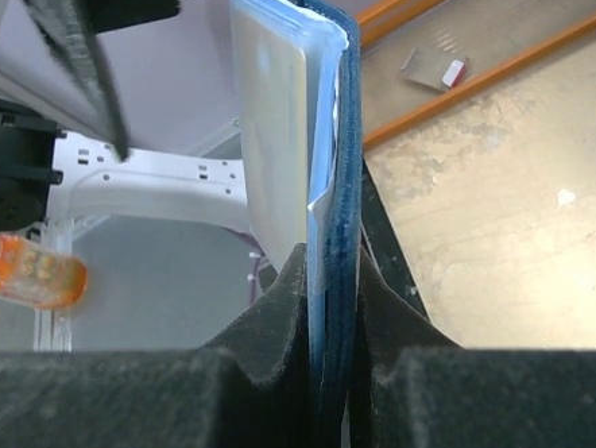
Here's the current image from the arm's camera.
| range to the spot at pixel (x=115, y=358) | 1.4 in |
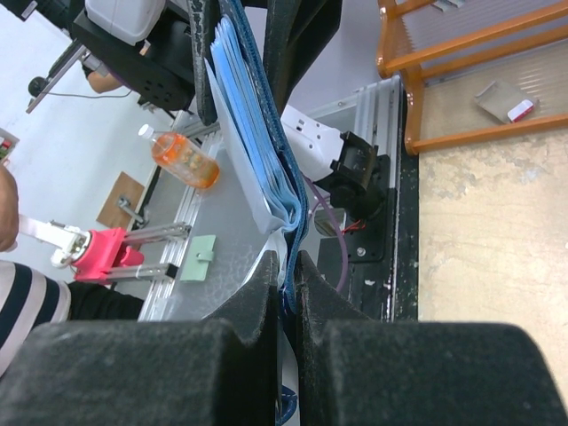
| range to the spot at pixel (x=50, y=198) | 89.3 in |
